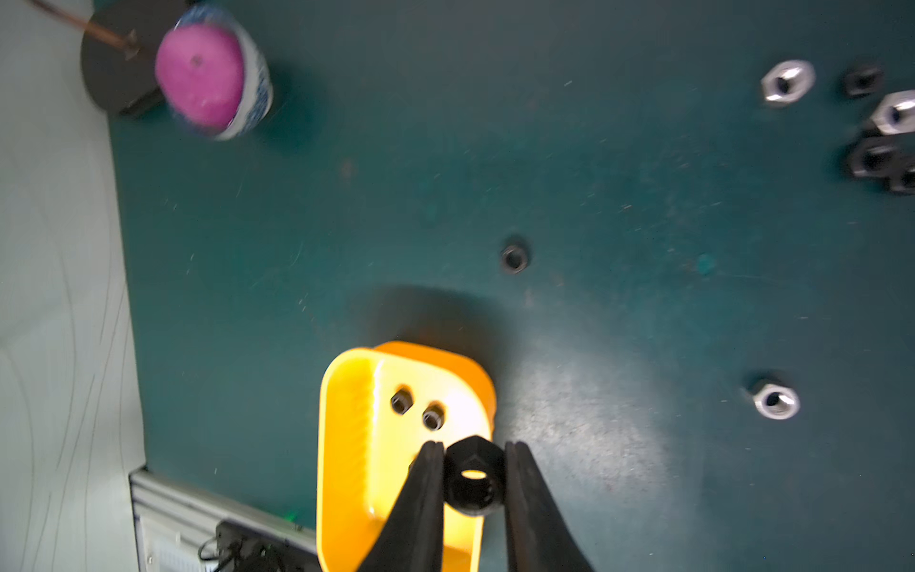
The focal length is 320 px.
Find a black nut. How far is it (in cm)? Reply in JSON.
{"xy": [474, 490], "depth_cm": 8.1}
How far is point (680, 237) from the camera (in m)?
0.254
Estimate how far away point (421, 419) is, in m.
0.340
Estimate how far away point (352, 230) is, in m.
0.351
